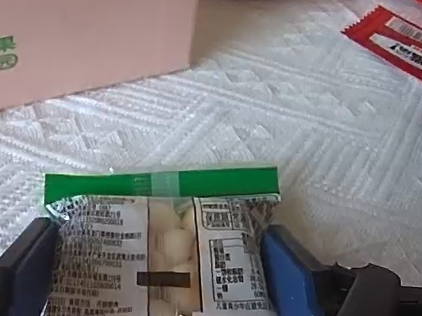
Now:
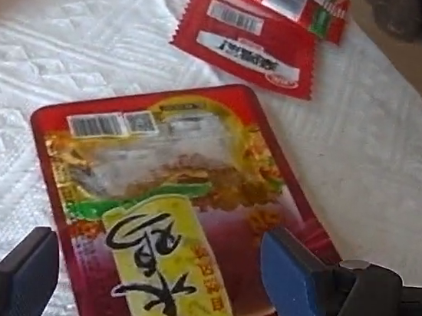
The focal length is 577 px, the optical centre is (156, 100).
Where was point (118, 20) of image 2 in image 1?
[336, 48]
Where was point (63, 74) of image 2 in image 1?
[296, 94]
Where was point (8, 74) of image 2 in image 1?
[244, 94]
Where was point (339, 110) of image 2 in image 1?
out of view
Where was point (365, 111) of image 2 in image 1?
out of view
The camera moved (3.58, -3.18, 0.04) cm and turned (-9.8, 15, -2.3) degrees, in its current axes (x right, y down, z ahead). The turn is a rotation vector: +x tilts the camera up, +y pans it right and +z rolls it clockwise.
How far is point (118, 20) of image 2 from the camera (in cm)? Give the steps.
In image 1: (336, 48)
Lens distortion: too large to triangulate
Estimated depth ≈ 27.8 cm
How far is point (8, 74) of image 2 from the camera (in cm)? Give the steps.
In image 1: (244, 94)
Lens distortion: small
Corrected for the turn = (244, 94) rotated by (9.8, -15, 2.3) degrees = (94, -6)
Shift in x = 94 − 8 = 86 px
Pixels from centre = 94 − 156 = -62 px
Depth = (focal length × move right − pixels from centre × move ahead) / shift = (577 × 3.58 − (-62) × 0.04) / 86 = (2065.66 − (-2.48)) / 86 = 2068.14 / 86 = 24.0 cm
